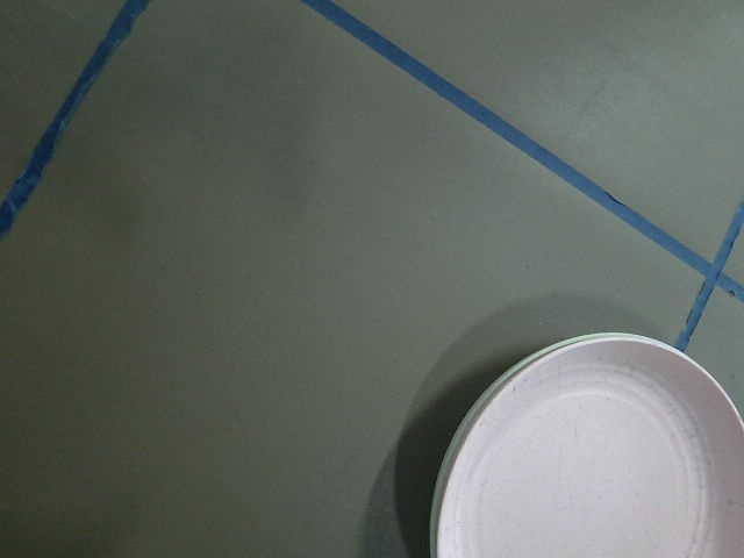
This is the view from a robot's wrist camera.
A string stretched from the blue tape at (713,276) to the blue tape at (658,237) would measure 5.4 centimetres.
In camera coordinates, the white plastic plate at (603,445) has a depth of 35.1 centimetres.
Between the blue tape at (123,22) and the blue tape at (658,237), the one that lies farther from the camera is the blue tape at (658,237).
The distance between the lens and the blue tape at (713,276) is 38.2 centimetres.
